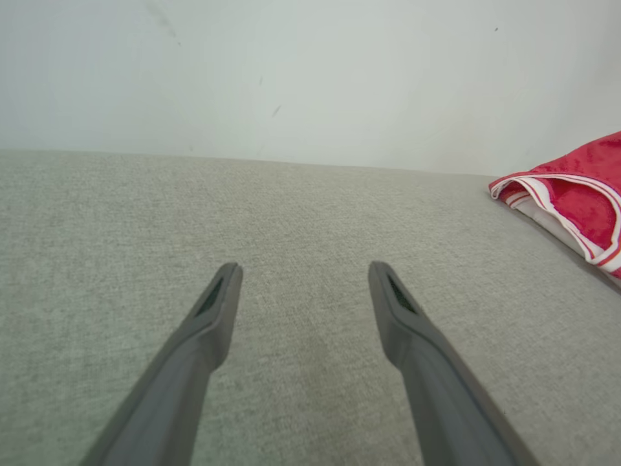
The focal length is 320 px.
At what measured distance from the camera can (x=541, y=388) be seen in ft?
0.46

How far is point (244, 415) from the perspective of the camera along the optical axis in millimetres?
94

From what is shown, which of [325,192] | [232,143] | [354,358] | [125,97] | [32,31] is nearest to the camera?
[354,358]

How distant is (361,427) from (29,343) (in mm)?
112

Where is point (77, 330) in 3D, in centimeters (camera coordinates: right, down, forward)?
(-8.0, 3.3, 10.2)

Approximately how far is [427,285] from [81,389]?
6.52 inches

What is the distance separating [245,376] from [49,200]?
5.68 inches

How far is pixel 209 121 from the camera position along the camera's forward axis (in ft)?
1.51

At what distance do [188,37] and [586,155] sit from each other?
49.7cm

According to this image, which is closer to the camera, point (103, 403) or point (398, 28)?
point (103, 403)

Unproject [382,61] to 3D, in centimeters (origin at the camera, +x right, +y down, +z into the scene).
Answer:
(11.8, -28.1, 53.0)

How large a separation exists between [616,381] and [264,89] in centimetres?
48.2

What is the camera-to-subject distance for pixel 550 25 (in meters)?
0.64

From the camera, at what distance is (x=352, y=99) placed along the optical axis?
0.55 metres

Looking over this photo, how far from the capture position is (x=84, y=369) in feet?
0.30

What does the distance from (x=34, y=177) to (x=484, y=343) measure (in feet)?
0.86

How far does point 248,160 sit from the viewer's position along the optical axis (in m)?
0.29

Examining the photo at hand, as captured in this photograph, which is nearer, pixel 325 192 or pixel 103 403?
pixel 103 403

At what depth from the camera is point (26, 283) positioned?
0.11 meters

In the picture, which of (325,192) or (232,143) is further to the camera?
(232,143)

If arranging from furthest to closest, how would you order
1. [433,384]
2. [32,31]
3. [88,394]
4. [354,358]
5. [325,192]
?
1. [32,31]
2. [325,192]
3. [354,358]
4. [88,394]
5. [433,384]

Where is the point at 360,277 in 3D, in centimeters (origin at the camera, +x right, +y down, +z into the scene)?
(2.7, 2.4, 16.8)

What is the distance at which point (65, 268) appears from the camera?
12.2cm
